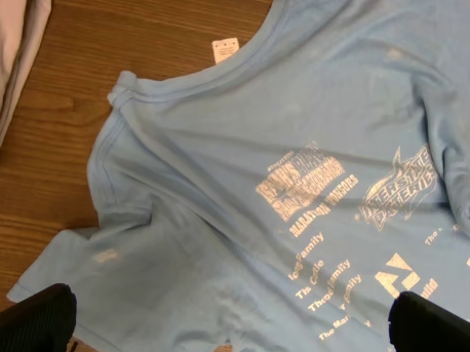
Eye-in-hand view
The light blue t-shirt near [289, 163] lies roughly 26 cm from the fingertips.
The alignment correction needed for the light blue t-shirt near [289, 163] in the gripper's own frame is 6 cm right and 6 cm down.
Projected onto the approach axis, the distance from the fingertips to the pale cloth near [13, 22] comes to 24 cm.
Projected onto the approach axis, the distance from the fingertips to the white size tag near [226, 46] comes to 29 cm.
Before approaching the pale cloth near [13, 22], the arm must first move 19 cm left and 7 cm up.
